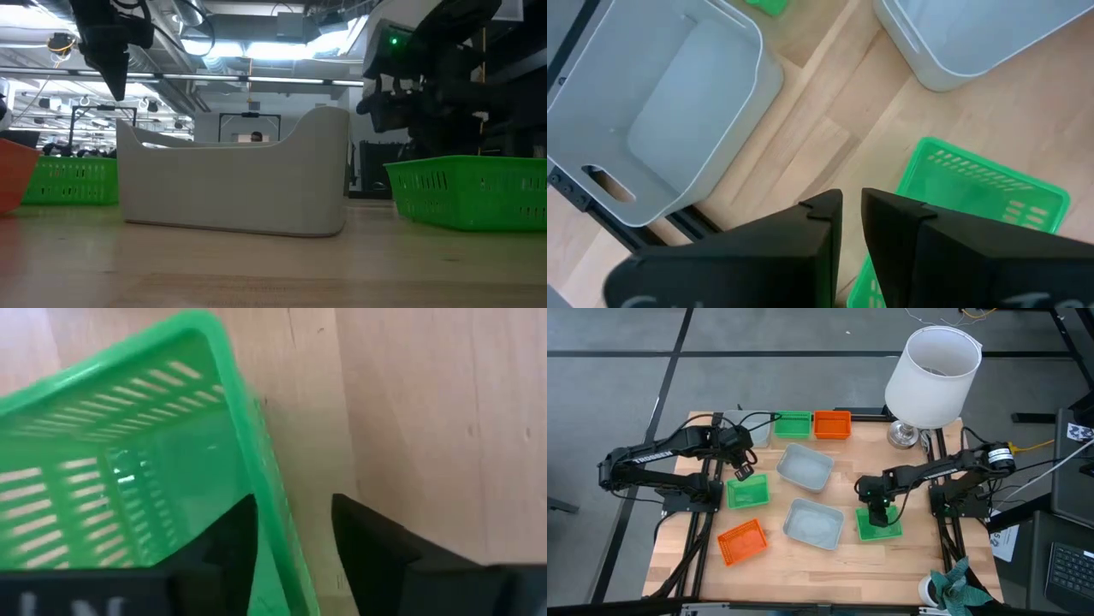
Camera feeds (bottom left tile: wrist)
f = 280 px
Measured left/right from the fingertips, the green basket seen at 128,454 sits 8.4 centimeters left.
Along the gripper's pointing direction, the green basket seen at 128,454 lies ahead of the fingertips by 3.7 centimeters.
